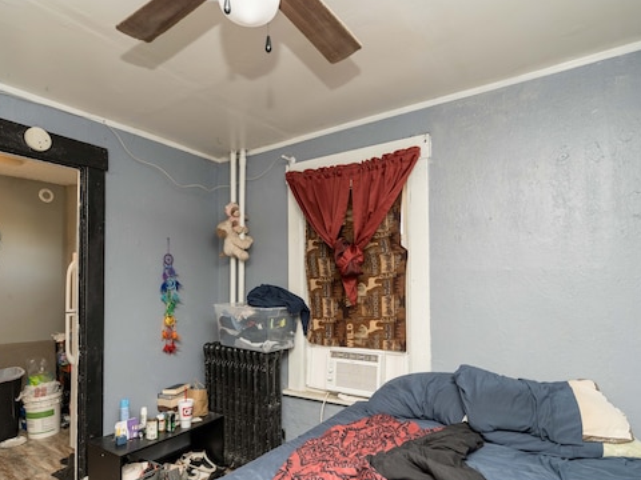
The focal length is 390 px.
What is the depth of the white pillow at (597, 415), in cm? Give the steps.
Endpoints: (590, 379), (606, 442)
Real size: about 29.7 cm
Size in pixels = sqrt((606 - 590)^2 + (442 - 379)^2) = 65 px
Depth = focal length * real size / size in pixels = 390 * 29.7 / 65 = 178.2 cm
